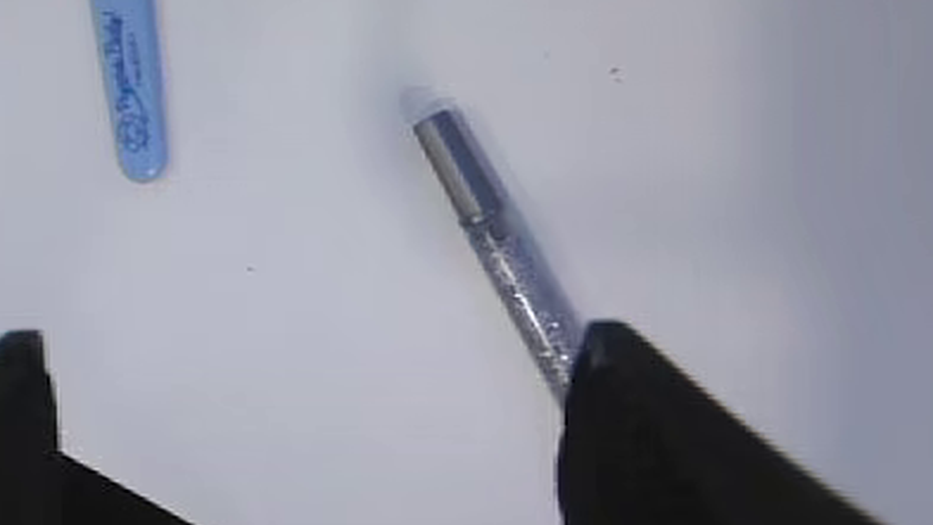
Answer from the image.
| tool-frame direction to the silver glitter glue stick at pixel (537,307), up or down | Down. |
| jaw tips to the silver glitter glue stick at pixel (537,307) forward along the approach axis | 6.7 inches. |
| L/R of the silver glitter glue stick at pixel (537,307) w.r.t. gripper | Right. |
